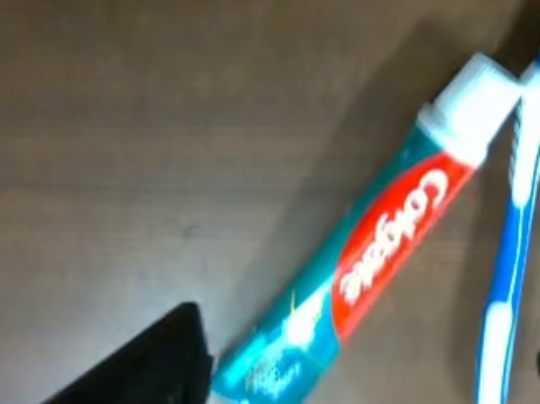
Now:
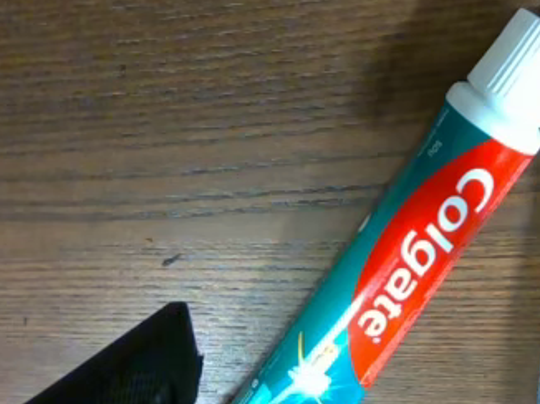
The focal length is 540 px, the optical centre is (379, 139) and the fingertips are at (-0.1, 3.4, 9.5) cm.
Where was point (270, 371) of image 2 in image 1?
[267, 321]
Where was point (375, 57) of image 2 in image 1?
[365, 81]
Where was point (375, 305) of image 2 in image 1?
[352, 275]
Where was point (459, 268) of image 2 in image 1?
[419, 248]
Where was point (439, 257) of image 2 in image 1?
[404, 239]
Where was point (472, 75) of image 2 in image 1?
[437, 101]
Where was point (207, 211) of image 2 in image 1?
[222, 191]
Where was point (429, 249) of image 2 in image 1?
[396, 232]
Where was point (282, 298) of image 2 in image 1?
[278, 263]
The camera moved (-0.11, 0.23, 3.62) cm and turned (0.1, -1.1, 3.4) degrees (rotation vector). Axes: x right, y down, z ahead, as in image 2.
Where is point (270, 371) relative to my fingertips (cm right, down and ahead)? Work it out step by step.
Same point in image 1: (267, 321)
Lens distortion: small
Without the rotation = (267, 321) rotated by (-0.1, 1.1, -3.4) degrees = (289, 327)
Parallax in y = 327 - 371 = -44 px
Pixels from centre = 327 - 139 = 188 px
Depth = (focal length · move down - pixels from centre · move ahead) / parallax = (540 · 0.23 - 188 · 3.62) / (-44) = (124.2 - 680.56) / (-44) = -556.36 / (-44) = 12.6 cm
Right of the camera = (x - centre x) · depth / focal length = (270 - 379) · 12.6 / 540 = -2.5 cm
Down from the camera = (y - centre y) · depth / focal length = (371 - 139) · 12.6 / 540 = 5.4 cm
Offset = (right, down, depth) - fingertips = (-2.5, 5.4, 12.6) - (-0.1, 3.4, 9.5) = (-2.4, 2.0, 3.1) cm
Between the fingers? no
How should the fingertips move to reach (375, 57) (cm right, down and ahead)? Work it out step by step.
Same point in image 1: (365, 81)
Lens distortion: small
Without the rotation = (365, 81) rotated by (-0.1, 1.1, -3.4) degrees = (372, 83)
Parallax in y = 83 - 57 = 26 px
Pixels from centre = 83 - 139 = -56 px
Depth = (focal length · move down - pixels from centre · move ahead) / parallax = (540 · 0.23 - (-56) · 3.62) / 26 = (124.2 - (-202.72)) / 26 = 326.92 / 26 = 12.6 cm
Right of the camera = (x - centre x) · depth / focal length = (375 - 379) · 12.6 / 540 = -0.1 cm
Down from the camera = (y - centre y) · depth / focal length = (57 - 139) · 12.6 / 540 = -1.9 cm
Offset = (right, down, depth) - fingertips = (-0.1, -1.9, 12.6) - (-0.1, 3.4, 9.5) = (0.0, -5.3, 3.1) cm
Between the fingers? no
